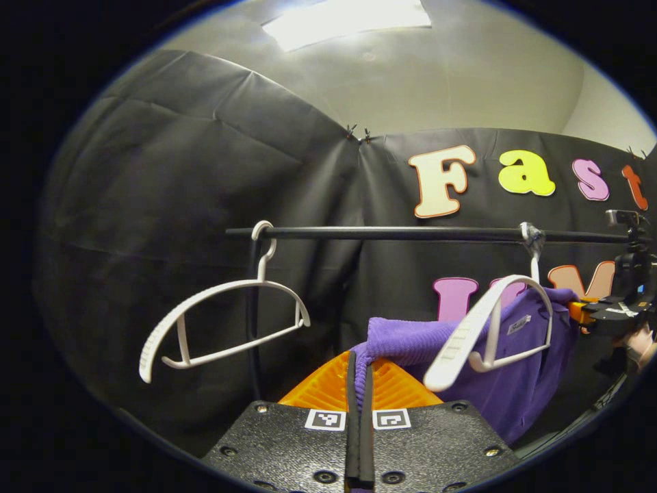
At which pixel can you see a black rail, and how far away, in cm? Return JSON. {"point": [401, 235], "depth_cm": 23.5}
